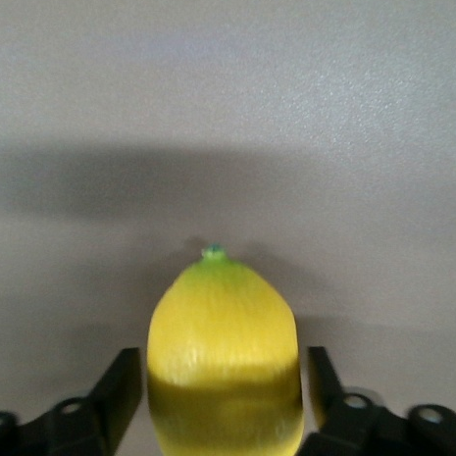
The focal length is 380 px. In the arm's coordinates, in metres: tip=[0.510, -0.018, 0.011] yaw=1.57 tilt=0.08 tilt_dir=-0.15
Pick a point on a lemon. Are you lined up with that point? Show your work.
Lemon: pixel (224, 338)
Where the gripper would land: (224, 360)
Offset right in the image ≈ 0.003 m
Offset up in the image ≈ 0.029 m
Image right, in the arm's axes = (cos(yaw), sin(yaw)) = (cos(1.57), sin(1.57)) = (0.001, 1.000)
Image up, in the arm's axes = (-sin(yaw), cos(yaw)) = (-1.000, 0.001)
Move = offset right · image right + offset up · image up = 0.003 · (0.001, 1.000) + 0.029 · (-1.000, 0.001) = (-0.029, 0.003) m
Target = tip + move = (0.510, -0.018) + (-0.029, 0.003) = (0.481, -0.015) m
Length of the move = √((-0.029)² + 0.003²) = 0.029 m
Lined up (within 0.02 m)? 0.029 ≥ 0.02, so no
